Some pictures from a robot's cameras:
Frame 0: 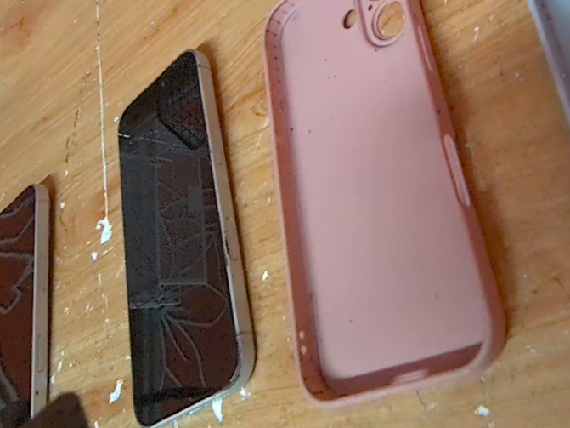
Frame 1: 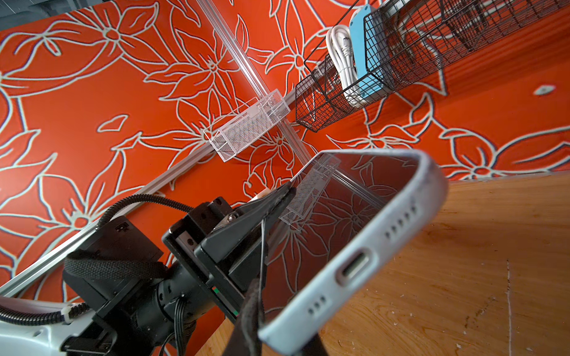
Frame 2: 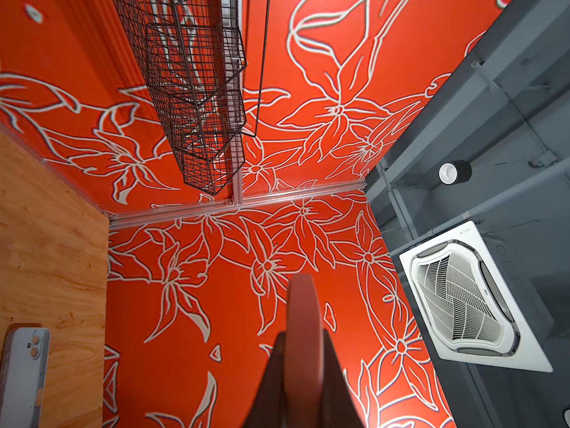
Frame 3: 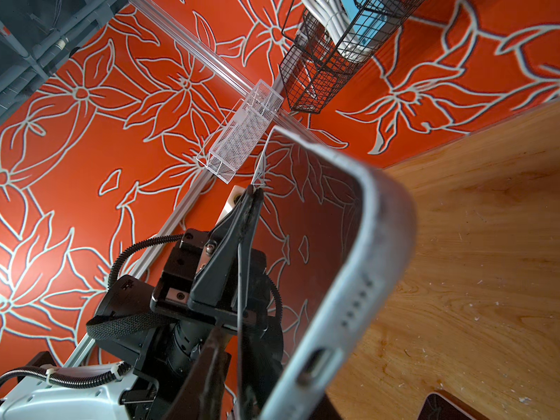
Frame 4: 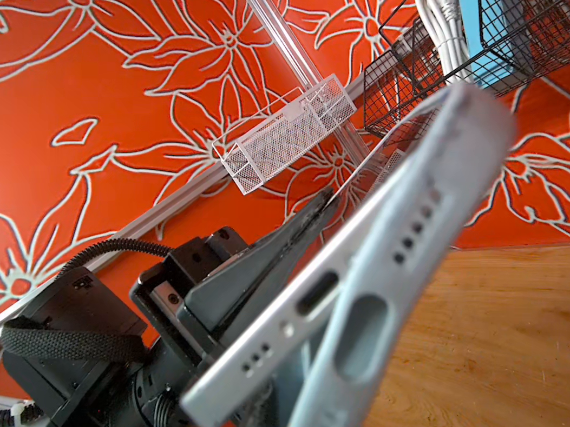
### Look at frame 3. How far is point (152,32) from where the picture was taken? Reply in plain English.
The distance between the lens and point (152,32) is 705 mm.

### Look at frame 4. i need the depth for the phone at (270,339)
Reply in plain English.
Measured from the camera, the phone at (270,339) is 56 mm away.

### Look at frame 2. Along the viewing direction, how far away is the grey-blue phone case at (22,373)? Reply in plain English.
In camera coordinates, the grey-blue phone case at (22,373) has a depth of 399 mm.

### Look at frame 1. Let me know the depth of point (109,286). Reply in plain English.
From where the picture was taken, point (109,286) is about 180 mm away.

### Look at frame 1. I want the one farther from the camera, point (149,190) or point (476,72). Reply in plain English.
Between point (149,190) and point (476,72), the greater distance from the camera belongs to point (149,190).

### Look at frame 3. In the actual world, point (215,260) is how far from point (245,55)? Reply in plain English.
Measured point to point, point (215,260) and point (245,55) are 698 mm apart.

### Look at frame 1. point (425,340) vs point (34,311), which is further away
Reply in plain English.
Comparing point (425,340) with point (34,311), the object at greater depth is point (425,340).

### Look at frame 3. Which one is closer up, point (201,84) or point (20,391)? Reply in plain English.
Checking point (201,84) against point (20,391), the one with less depth is point (20,391).

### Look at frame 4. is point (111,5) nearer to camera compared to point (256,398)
Nope

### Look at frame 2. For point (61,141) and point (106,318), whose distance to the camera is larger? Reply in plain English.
Between point (106,318) and point (61,141), the one that lies farther from the camera is point (106,318).

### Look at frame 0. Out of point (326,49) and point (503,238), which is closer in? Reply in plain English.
Weighing point (326,49) against point (503,238) for camera distance, the nearer is point (503,238).

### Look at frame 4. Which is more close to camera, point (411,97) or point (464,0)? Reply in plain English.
Between point (411,97) and point (464,0), the one that comes first in depth is point (464,0).

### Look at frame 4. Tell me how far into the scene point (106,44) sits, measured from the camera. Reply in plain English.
Point (106,44) has a depth from the camera of 717 mm.

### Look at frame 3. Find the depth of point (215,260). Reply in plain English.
The photo places point (215,260) at a depth of 156 mm.

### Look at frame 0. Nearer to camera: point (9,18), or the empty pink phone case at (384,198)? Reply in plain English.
The nearer to the camera, of point (9,18) and the empty pink phone case at (384,198), is the empty pink phone case at (384,198).

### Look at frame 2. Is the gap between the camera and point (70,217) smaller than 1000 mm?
Yep

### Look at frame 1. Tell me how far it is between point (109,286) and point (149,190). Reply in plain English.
Point (109,286) and point (149,190) sit about 476 mm from each other.

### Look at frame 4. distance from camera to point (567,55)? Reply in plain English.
Seen from the camera, point (567,55) lies at a depth of 440 mm.

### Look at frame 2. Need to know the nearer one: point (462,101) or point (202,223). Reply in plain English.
Looking at point (462,101) and point (202,223), the camera sits closer to point (202,223).

